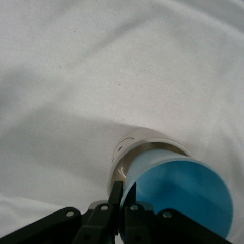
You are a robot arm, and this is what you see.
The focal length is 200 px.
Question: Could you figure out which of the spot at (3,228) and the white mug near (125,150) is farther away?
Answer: spot at (3,228)

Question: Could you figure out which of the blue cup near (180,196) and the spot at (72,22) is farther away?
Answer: spot at (72,22)

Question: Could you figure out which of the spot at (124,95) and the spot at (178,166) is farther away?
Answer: spot at (124,95)

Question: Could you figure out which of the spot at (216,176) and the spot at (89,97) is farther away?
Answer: spot at (89,97)

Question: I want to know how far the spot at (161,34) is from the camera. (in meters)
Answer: 0.253

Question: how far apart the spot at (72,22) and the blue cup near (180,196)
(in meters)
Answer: 0.236

